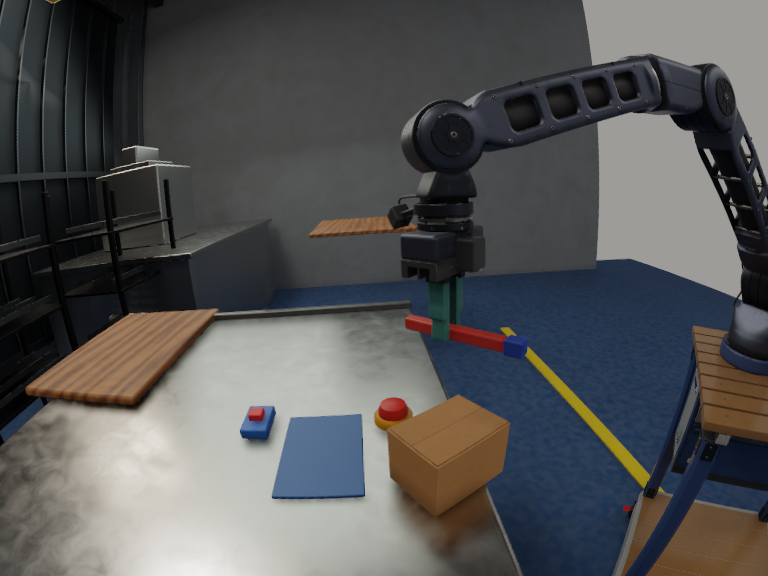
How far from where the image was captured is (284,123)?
13.860 ft

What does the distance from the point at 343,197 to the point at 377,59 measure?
1.836 metres

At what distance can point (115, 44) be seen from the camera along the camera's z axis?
295.7 cm

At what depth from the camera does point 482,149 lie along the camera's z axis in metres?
0.371

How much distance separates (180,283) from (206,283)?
260 millimetres

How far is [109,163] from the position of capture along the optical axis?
3270mm

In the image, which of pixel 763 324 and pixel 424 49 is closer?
pixel 763 324

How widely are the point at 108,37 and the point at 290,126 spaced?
2632 mm

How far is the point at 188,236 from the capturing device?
3.198 metres

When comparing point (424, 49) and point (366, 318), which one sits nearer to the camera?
point (366, 318)

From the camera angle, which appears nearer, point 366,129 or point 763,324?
point 763,324

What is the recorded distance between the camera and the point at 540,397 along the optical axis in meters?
2.065

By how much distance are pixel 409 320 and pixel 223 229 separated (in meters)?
3.524

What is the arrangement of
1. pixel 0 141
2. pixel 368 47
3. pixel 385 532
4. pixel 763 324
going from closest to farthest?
pixel 385 532 → pixel 763 324 → pixel 0 141 → pixel 368 47

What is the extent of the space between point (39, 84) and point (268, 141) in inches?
111.15

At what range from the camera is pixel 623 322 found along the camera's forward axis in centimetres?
302.0

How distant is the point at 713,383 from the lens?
0.590 m

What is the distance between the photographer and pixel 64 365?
75.7 cm

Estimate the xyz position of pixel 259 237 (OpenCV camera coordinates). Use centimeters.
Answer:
(-138.6, -56.2, 399.4)

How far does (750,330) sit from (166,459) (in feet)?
4.161

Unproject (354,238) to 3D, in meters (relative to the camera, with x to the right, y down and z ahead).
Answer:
(-0.371, -0.623, 4.679)

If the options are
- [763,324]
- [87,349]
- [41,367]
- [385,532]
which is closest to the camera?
[385,532]

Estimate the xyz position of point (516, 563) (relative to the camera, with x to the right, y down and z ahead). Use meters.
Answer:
(0.149, 0.310, 0.324)
